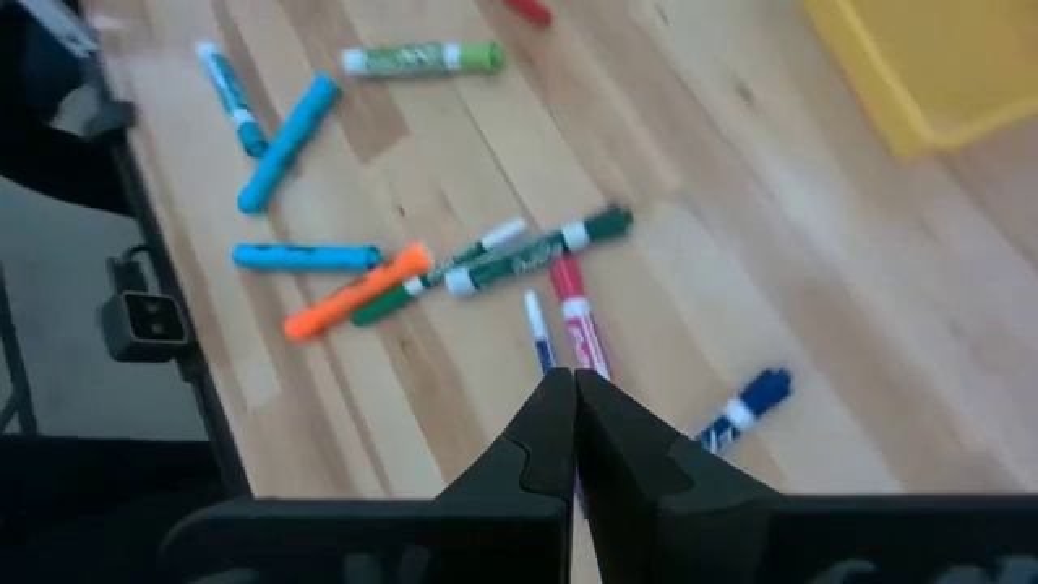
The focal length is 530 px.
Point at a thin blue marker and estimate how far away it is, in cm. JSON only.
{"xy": [315, 104], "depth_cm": 39.3}
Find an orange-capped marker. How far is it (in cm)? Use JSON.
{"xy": [412, 261], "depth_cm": 34.5}
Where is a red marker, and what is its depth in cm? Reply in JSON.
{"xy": [568, 281], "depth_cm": 31.0}
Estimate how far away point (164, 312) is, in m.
0.396
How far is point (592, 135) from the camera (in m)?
0.335
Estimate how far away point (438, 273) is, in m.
0.345
